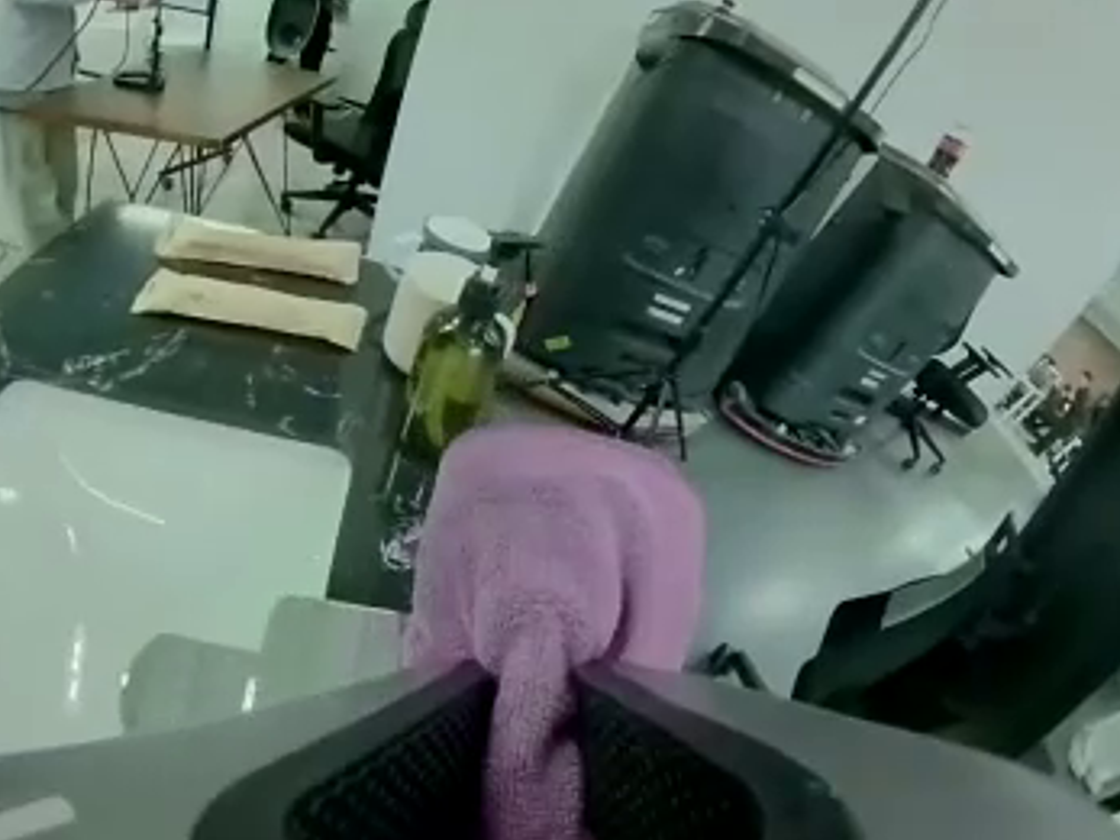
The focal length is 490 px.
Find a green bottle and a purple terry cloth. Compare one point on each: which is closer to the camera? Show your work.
Green bottle: pixel (466, 340), depth ≈ 32.7 cm
Purple terry cloth: pixel (566, 541), depth ≈ 11.1 cm
Comparison: 11.1 < 32.7
Answer: purple terry cloth
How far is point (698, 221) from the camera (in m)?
1.031
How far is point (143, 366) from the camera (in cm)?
34.1
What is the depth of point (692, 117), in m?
0.893
